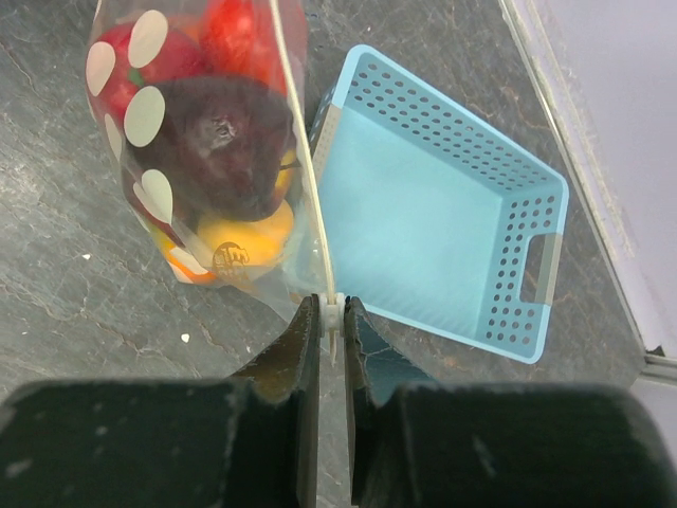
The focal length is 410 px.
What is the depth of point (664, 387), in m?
0.658
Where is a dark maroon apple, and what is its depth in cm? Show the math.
Position in the image: (222, 142)
Edge pixels: (195, 209), (227, 77)
Apparent size = √((227 − 195)² + (209 − 77)²) = 136 px
True size ≈ 6.6 cm
Distance = focal length × true size / apparent size = 410 × 6.6 / 136 = 19.9 cm
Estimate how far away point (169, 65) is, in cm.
19.8
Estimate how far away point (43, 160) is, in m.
0.301
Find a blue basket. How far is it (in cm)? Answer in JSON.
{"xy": [436, 205], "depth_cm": 47.0}
